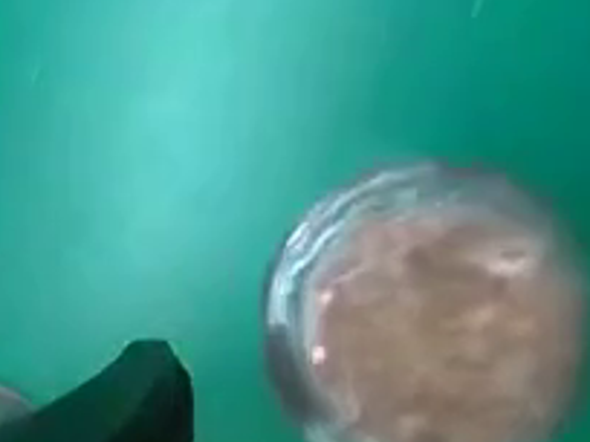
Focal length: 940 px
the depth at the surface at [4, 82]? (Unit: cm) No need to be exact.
16 centimeters
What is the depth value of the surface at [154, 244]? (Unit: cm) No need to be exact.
16 centimeters
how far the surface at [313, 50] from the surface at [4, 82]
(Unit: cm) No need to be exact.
5 centimeters
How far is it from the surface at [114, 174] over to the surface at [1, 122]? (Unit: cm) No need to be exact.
2 centimeters
